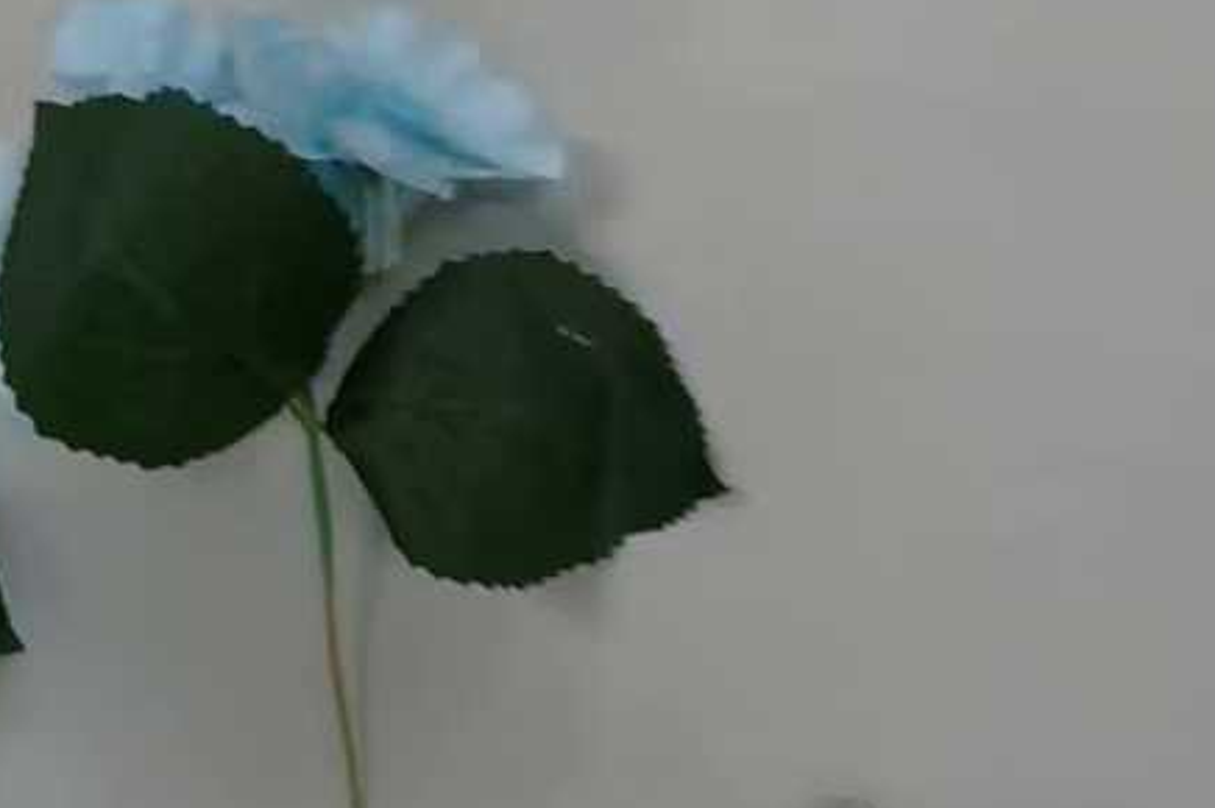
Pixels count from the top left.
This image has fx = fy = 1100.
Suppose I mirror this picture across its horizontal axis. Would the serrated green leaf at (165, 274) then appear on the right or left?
left
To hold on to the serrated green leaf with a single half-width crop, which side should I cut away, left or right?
right
